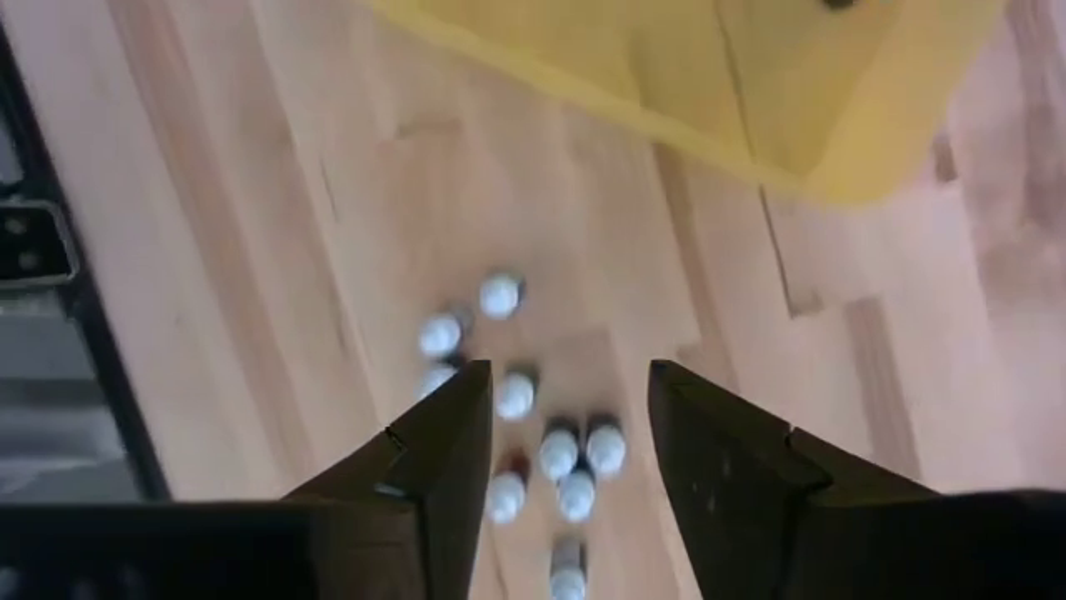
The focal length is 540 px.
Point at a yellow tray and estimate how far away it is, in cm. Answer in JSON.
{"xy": [793, 89], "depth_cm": 25.4}
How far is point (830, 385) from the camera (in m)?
0.268
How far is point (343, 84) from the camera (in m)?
0.278
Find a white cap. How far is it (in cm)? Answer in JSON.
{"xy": [505, 500], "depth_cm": 25.2}
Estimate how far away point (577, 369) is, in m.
0.282
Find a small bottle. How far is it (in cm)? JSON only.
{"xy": [502, 294], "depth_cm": 24.0}
